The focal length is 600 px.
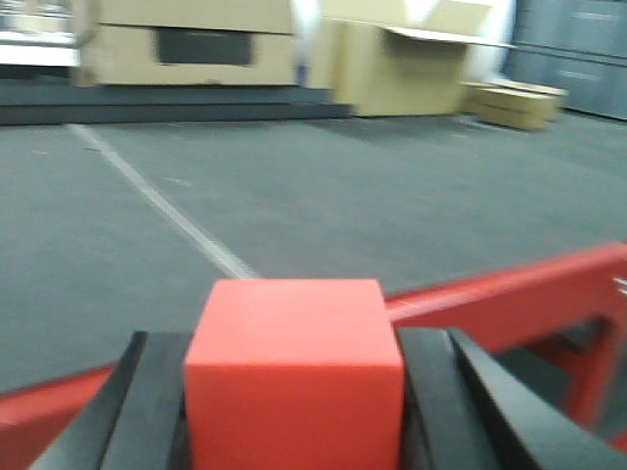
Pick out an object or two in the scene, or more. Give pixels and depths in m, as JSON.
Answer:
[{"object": "magnetic block", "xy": [295, 379], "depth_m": 0.092}, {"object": "grey mat", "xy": [10, 240], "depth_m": 0.742}]

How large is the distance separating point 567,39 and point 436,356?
2859 mm

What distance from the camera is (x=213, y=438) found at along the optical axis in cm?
9.5

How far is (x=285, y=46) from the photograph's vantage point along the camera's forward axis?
5.076ft

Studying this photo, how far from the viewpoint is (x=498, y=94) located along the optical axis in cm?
194.2

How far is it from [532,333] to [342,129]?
2.955 feet

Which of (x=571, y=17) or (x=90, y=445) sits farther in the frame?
(x=571, y=17)

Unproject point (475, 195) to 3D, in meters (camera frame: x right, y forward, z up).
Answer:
(0.305, 1.149, 0.076)

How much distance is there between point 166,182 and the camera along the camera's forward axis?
102.9cm

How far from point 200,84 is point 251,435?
145.3 cm

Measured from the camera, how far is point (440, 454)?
10.6 cm

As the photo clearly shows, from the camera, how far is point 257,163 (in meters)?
1.197

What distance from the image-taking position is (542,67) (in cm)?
268.0

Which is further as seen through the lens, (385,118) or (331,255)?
(385,118)

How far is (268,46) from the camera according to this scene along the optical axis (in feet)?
4.986

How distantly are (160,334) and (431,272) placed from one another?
72.2 centimetres

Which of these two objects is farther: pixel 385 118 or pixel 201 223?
pixel 385 118

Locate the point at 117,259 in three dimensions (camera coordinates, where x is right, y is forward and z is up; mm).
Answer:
(-240, 731, -31)
